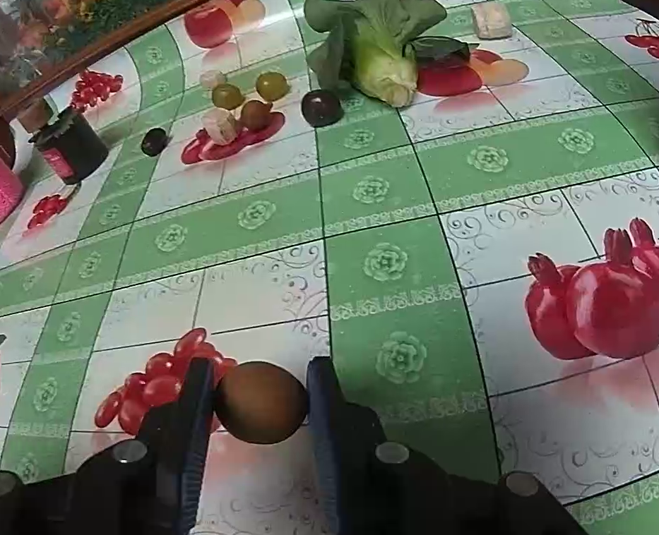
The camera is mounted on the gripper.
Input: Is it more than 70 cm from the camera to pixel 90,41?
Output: yes
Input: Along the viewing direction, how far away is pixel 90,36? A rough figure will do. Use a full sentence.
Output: From the lens, pixel 90,36 is about 99 cm away.
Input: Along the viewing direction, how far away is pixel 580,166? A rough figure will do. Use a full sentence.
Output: In this image, the depth of pixel 580,166 is roughly 20 cm.
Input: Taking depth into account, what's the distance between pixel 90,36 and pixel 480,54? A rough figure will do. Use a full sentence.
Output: The segment joining pixel 90,36 and pixel 480,54 has a length of 116 cm.
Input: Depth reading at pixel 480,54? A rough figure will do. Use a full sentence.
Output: The distance between the camera and pixel 480,54 comes out to 30 cm.
